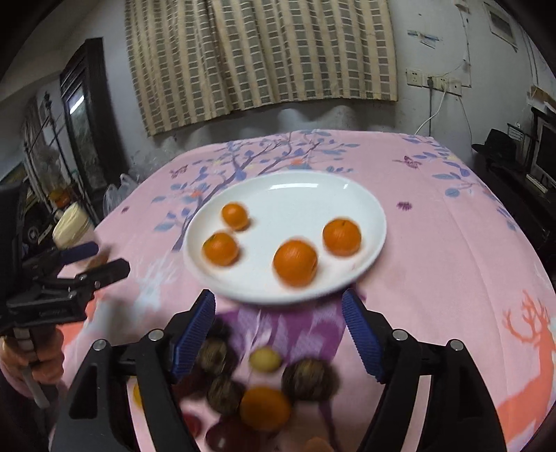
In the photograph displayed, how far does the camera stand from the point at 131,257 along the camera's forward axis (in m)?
0.30

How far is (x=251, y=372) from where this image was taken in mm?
156

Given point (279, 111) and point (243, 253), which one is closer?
point (243, 253)

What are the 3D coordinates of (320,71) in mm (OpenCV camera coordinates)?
(184, -744, 737)

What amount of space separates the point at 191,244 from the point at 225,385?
174 millimetres

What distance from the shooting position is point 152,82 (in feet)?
2.75

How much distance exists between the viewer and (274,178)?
36.2 cm

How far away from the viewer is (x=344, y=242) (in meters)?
0.22

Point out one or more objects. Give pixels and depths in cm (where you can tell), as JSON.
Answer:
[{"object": "dark cabinet", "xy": [83, 115]}, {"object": "round table", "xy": [452, 243], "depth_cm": 20.8}, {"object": "white plate", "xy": [299, 188], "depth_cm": 34.9}]

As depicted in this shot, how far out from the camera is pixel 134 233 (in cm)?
35.5

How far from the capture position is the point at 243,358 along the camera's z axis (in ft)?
0.55

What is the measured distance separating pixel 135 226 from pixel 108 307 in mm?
205

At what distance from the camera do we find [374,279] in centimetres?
20.4

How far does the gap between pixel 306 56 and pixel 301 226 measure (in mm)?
878

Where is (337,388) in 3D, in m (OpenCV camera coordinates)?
(0.046, 0.119, 0.134)

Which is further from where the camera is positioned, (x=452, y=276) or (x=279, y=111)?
(x=279, y=111)

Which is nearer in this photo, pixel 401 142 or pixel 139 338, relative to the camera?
pixel 139 338

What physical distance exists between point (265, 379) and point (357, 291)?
12.0 cm
